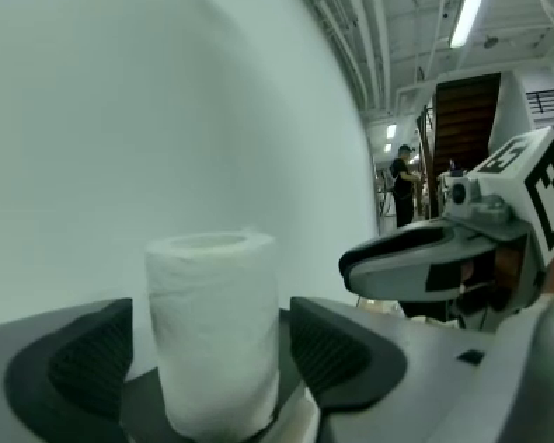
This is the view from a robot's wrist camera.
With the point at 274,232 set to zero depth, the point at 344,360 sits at -24.1 cm.
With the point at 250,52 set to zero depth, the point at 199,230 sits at -10.2 cm.
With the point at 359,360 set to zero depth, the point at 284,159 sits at 29.4 cm.
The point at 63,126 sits 7.2 cm from the camera.
